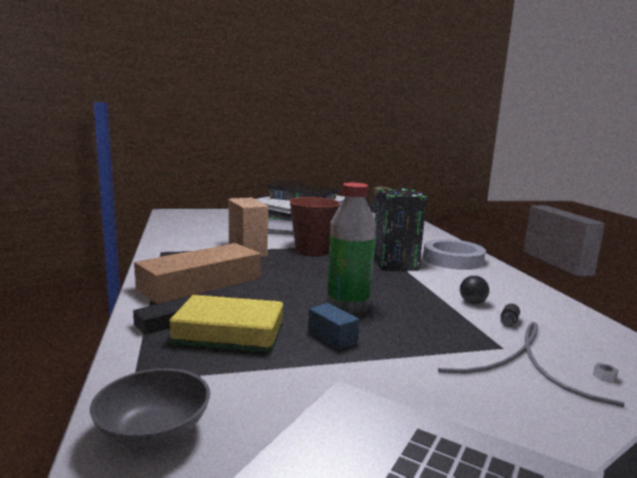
Q: Does the box at <399, 229> lie beyond 40 cm of the camera? (yes/no)
A: Yes
Q: How distant is the cup at <313, 224> from the spot at <295, 452> in centimeters? Just the number.
A: 50.4
Q: Which one's nearer, the cup at <313, 224> or the plug at <510, 315>?
A: plug
Q: Along the viewing direction, how far away is the spot at <453, 363> in centimeters? Just the number.
A: 50.9
Q: What's the depth to the spot at <54, 386> in centimeters? Just the number.
A: 174.3
Q: Range to the spot at <295, 452> in centimeters? Just the number.
A: 35.1
